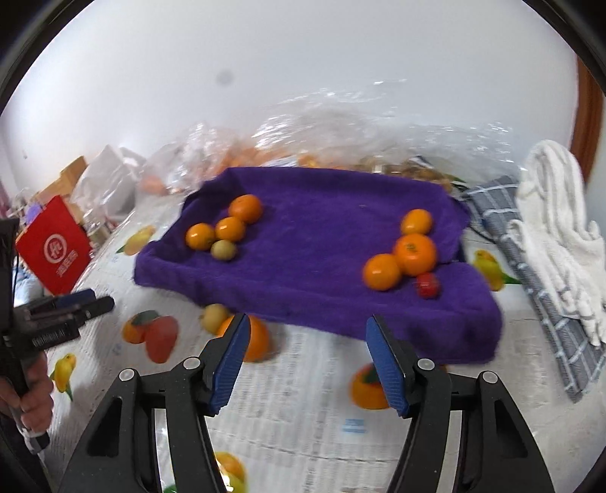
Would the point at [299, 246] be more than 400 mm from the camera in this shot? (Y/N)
N
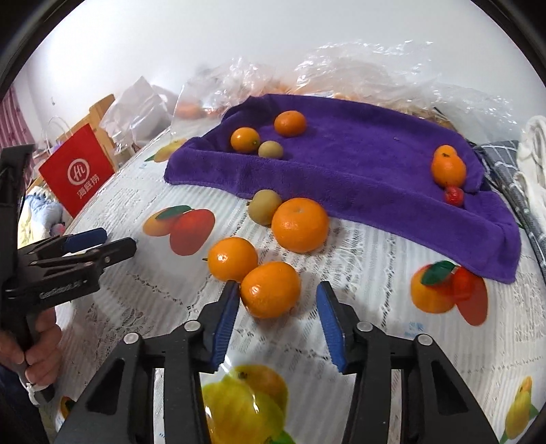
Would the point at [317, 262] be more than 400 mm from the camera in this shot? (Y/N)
N
